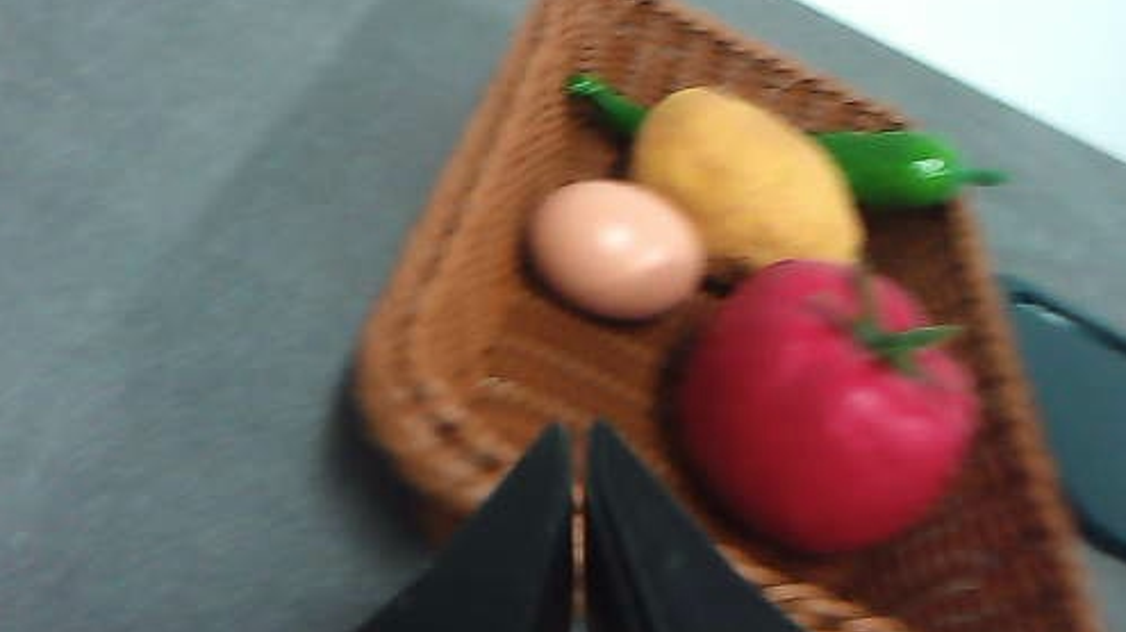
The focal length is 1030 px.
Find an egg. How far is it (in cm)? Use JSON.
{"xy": [615, 248], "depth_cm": 32.5}
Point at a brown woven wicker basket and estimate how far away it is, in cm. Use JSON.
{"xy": [963, 614], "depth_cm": 28.2}
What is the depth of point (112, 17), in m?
0.372
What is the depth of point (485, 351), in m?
0.311
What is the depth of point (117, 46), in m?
0.360
